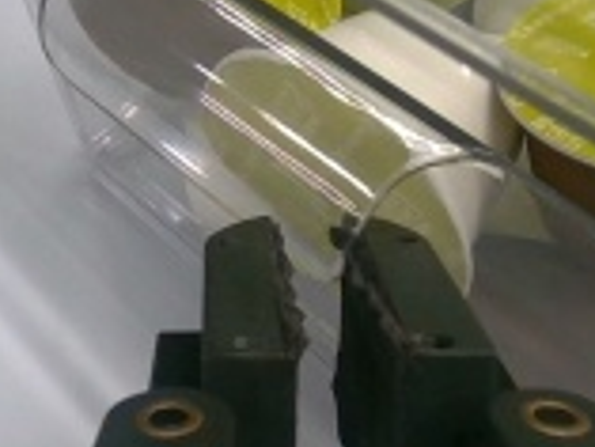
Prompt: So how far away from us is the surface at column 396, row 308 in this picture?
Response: 3.3 inches

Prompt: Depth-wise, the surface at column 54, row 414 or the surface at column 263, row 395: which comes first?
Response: the surface at column 263, row 395

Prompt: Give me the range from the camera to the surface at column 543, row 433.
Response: 2.8 inches

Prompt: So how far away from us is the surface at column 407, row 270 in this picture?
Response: 3.6 inches

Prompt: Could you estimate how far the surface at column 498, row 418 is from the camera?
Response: 2.9 inches

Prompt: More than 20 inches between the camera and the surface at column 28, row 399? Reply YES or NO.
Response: NO

